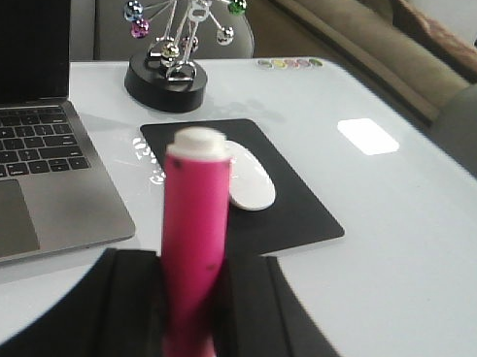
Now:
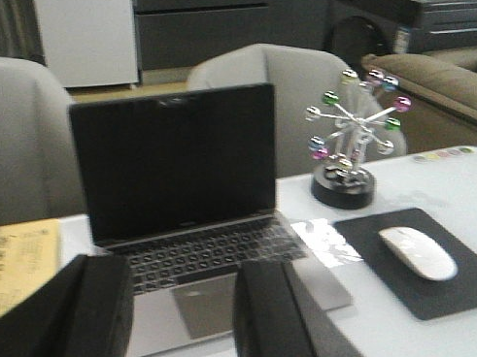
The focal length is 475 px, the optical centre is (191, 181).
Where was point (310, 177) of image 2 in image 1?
[127, 64]
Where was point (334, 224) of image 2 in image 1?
[142, 127]
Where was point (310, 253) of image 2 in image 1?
[96, 163]
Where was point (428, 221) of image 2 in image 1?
[258, 136]
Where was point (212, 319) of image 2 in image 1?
out of view
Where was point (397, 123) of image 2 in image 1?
[244, 5]
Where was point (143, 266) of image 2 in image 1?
out of view
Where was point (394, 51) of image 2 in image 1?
out of view
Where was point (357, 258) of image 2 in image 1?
[159, 174]
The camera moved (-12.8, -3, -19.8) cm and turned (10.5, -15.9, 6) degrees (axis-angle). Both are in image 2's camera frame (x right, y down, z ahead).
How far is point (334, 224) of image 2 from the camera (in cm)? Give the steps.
Same point in image 1: (142, 127)
Lens distortion: small
Corrected for the turn = (142, 127) rotated by (-10.5, 15.9, -6) degrees = (274, 213)
Disparity in x = 274 - 334 = -60 px
Pixels from centre = 274 - 191 = 83 px
Depth = (focal length · move right - pixels from centre · move ahead) / disparity = (475 · (-12.8) - 83 · (-19.8)) / (-60) = (-6080 - (-1643.4)) / (-60) = -4436.6 / (-60) = 73.9 cm
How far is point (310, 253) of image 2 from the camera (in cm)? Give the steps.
Same point in image 1: (96, 163)
Lens distortion: small
Corrected for the turn = (96, 163) rotated by (-10.5, 15.9, -6) degrees = (232, 254)
Disparity in x = 232 - 310 = -78 px
Pixels from centre = 232 - 191 = 41 px
Depth = (focal length · move right - pixels from centre · move ahead) / disparity = (475 · (-12.8) - 41 · (-19.8)) / (-78) = (-6080 - (-811.8)) / (-78) = -5268.2 / (-78) = 67.5 cm
